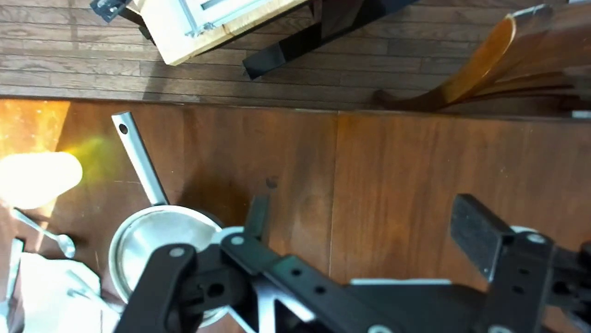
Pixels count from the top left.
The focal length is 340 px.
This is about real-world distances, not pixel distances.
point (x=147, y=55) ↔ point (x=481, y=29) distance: 48.5 in
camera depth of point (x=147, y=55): 51.8 in
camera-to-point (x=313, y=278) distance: 3.5 in
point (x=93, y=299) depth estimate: 23.8 in
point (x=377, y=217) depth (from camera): 21.0 in
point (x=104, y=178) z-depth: 22.0 in
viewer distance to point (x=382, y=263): 21.7 in
